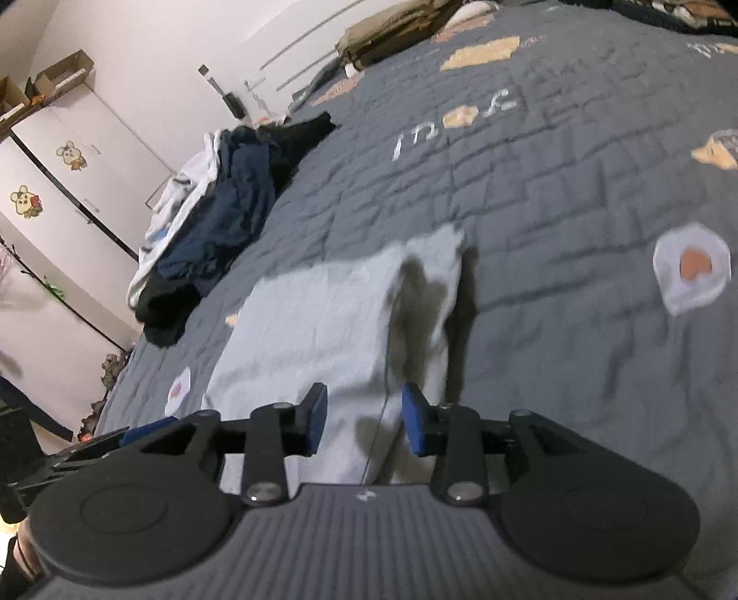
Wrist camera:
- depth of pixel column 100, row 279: 1.562m
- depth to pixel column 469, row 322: 0.220m
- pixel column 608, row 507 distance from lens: 0.043m
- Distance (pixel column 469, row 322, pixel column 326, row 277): 0.126m
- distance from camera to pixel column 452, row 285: 0.213m
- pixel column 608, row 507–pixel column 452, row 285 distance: 0.178m
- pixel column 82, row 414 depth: 1.602m
